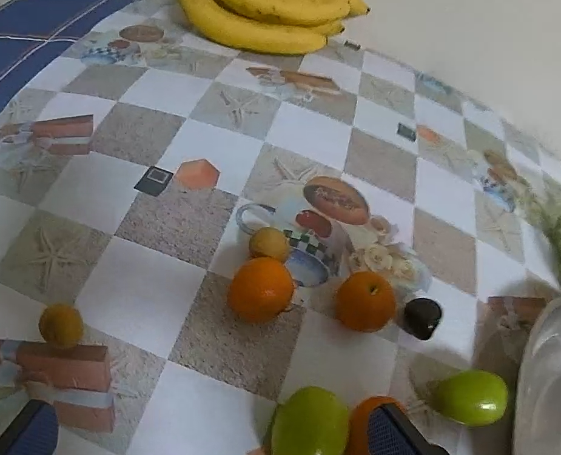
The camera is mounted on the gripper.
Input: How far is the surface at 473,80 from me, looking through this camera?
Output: about 43.7 centimeters
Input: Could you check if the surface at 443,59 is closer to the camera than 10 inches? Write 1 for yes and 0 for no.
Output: 0
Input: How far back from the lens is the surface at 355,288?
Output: about 21.7 centimeters
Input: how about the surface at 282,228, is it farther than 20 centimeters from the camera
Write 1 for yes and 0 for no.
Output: 1
